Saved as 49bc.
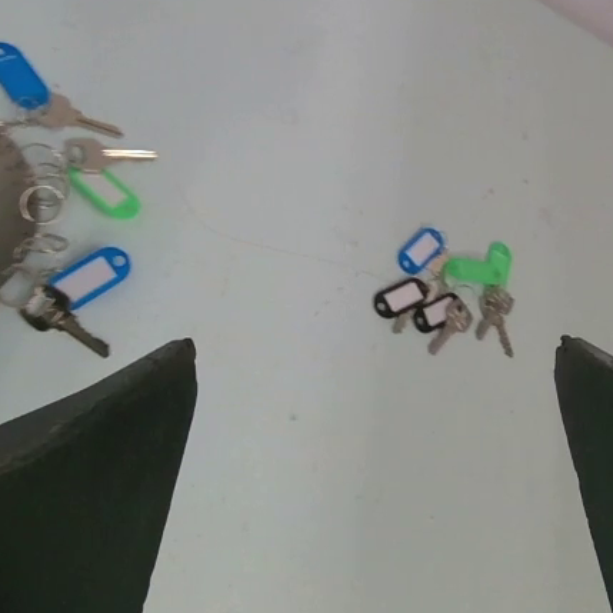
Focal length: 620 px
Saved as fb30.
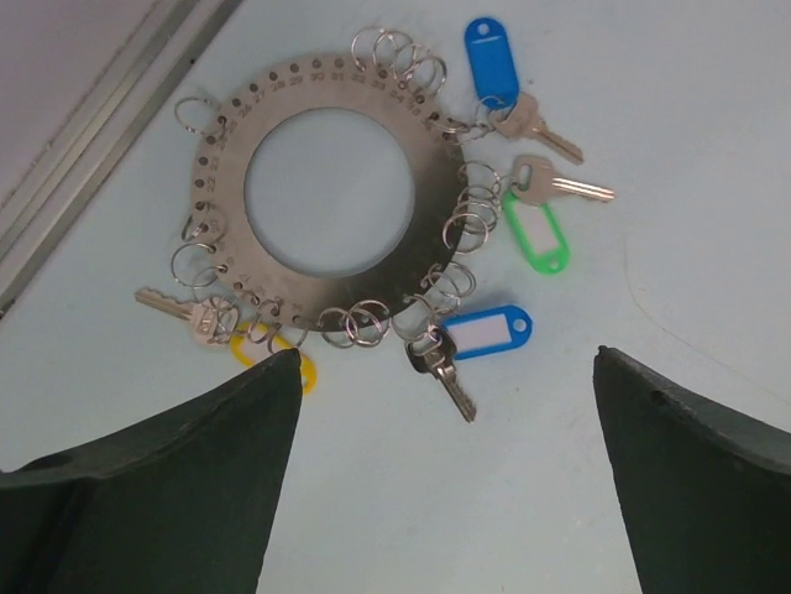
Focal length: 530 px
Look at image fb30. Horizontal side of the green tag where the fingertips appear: left
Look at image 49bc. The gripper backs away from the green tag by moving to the right.
